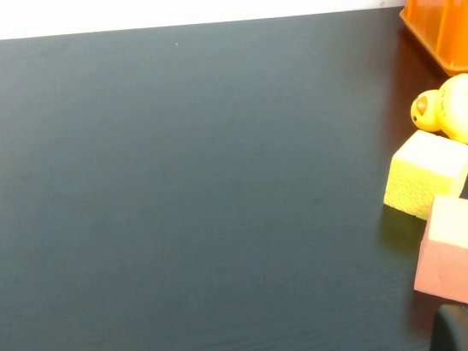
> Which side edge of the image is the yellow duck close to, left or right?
right
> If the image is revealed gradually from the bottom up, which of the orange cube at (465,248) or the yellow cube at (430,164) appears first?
the orange cube
